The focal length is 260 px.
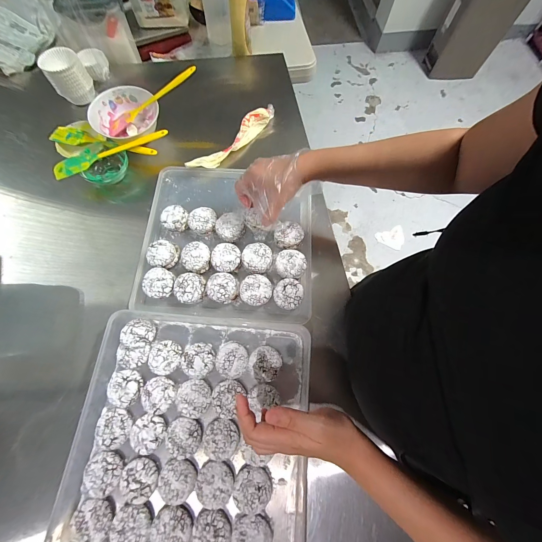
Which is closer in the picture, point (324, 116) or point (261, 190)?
point (261, 190)

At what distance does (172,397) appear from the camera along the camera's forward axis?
0.37 meters

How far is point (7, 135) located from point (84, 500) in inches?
26.95

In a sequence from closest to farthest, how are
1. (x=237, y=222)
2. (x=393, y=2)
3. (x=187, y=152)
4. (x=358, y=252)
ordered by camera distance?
(x=237, y=222) → (x=187, y=152) → (x=358, y=252) → (x=393, y=2)

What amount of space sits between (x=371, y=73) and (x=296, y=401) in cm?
213.6

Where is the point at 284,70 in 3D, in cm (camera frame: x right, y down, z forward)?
(3.4, -52.5, 67.9)

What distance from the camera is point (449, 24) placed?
1.43 meters

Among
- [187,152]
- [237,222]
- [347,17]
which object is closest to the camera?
[237,222]

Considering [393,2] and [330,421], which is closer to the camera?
[330,421]

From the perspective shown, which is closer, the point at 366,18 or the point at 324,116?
the point at 324,116

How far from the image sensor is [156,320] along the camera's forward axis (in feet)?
1.37

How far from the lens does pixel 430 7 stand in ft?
5.34

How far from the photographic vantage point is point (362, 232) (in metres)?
1.36

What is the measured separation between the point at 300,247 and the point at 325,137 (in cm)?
139.3

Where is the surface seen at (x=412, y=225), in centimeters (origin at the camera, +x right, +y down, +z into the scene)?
(73.6, -23.7, 134.8)

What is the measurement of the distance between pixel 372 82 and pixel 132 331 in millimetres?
2054

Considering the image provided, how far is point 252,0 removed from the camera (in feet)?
2.32

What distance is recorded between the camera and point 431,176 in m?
0.33

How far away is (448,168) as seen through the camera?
1.032ft

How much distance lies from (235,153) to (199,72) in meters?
0.33

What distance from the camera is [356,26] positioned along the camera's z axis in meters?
1.90

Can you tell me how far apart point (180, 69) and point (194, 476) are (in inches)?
33.58

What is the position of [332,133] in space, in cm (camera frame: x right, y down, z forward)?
(37.9, -84.5, 159.8)
